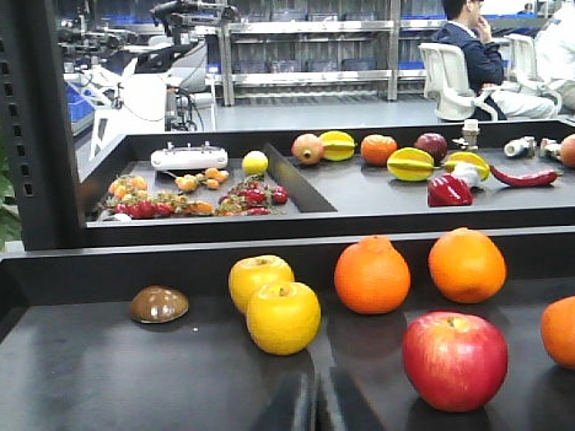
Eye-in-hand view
### Is the red apple thinner than 0.2 meters across? Answer in JSON.
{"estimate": true}

### Would the red apple have to shift to the right or to the left to be centred horizontally in the shot? Answer in JSON.
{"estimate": "left"}

